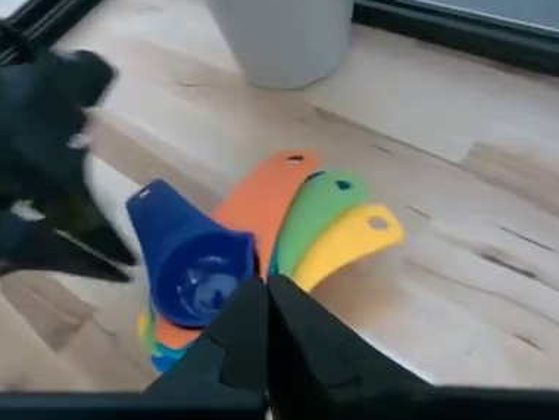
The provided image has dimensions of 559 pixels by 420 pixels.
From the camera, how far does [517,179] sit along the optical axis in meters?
0.320

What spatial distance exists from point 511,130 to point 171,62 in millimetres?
292

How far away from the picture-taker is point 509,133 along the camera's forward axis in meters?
0.339

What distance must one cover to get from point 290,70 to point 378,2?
10.2 centimetres

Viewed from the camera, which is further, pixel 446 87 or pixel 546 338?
pixel 446 87

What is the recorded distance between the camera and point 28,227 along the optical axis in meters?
0.218

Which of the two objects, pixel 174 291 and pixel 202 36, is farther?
pixel 202 36

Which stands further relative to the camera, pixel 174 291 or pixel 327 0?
pixel 327 0

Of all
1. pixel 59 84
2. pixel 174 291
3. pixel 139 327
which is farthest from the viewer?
pixel 139 327

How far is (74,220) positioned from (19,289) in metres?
0.143

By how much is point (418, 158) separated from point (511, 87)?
86 millimetres

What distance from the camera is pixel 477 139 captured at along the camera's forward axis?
1.118 ft

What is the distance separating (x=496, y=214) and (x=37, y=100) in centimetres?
26.5

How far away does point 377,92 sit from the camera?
1.245 ft

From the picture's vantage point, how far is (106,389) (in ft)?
0.953

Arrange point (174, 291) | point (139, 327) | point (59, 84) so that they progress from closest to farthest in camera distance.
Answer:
1. point (59, 84)
2. point (174, 291)
3. point (139, 327)

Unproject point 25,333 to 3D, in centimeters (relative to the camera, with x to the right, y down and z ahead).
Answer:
(-18.2, 8.9, 32.1)

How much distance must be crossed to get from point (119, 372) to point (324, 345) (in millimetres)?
261

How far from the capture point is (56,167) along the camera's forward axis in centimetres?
21.9

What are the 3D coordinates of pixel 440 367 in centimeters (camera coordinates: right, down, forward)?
(8.5, 8.4, 26.8)

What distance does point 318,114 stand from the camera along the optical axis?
1.244 ft

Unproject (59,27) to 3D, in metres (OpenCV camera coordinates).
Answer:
(-0.245, -0.203, 0.505)

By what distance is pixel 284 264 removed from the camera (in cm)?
24.0
